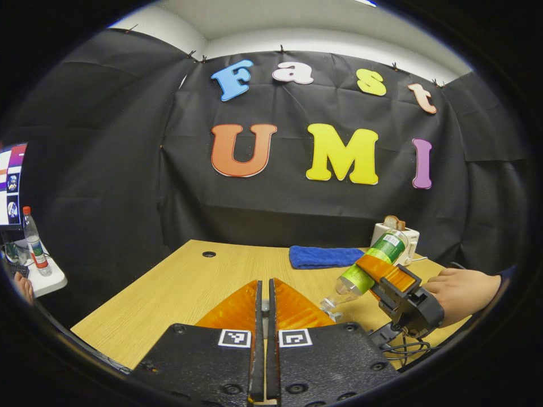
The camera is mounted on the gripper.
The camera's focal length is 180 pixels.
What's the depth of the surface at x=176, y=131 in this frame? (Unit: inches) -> Somewhere near 30.1 in.
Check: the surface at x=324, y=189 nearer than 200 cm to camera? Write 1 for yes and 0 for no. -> 1
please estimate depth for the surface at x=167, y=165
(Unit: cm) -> I'd estimate 76.7 cm.
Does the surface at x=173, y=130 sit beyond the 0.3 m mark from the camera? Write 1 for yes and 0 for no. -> 1
